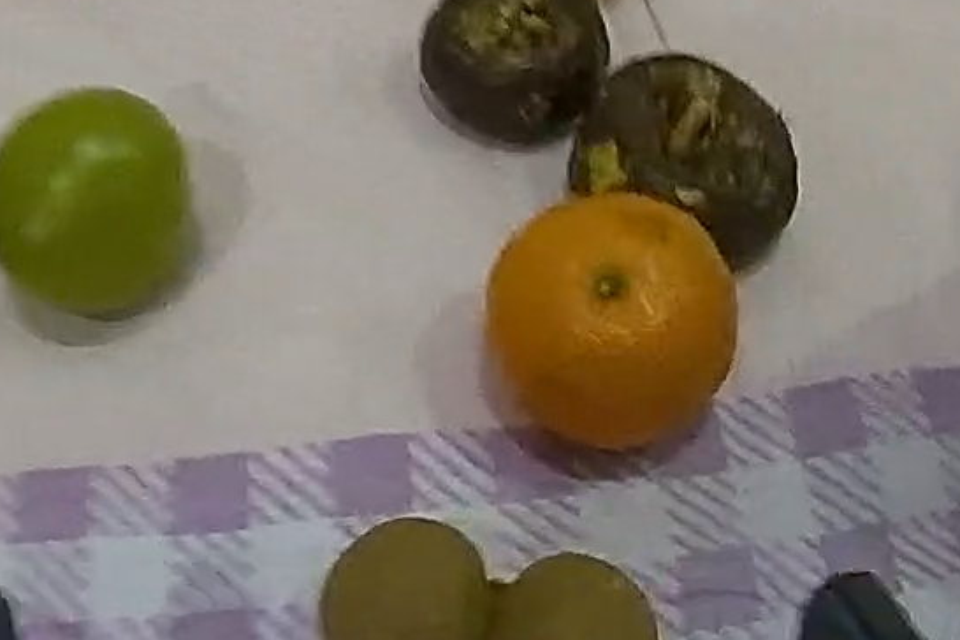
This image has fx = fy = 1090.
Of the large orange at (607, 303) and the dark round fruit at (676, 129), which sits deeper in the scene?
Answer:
The dark round fruit
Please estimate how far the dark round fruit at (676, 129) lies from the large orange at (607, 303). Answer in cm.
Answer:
Roughly 4.1 centimeters
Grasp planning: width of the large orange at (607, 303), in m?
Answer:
Roughly 0.037 meters
